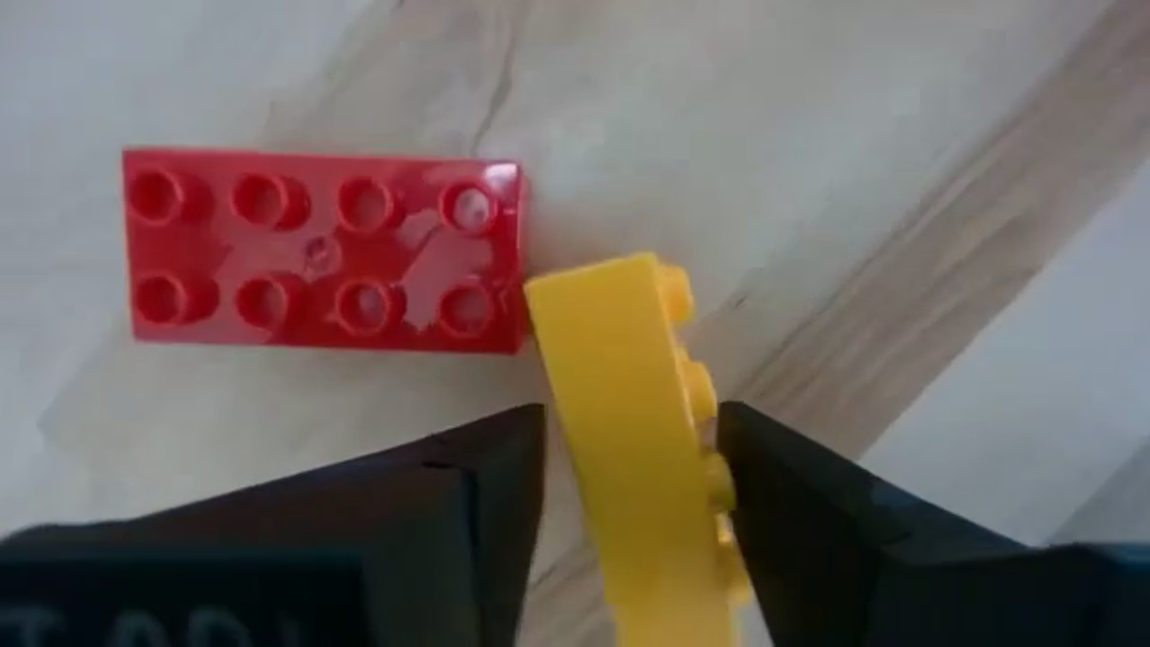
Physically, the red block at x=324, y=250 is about 0.062 m in length.
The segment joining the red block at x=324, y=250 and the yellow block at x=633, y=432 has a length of 0.056 m.
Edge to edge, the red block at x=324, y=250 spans 0.030 m.
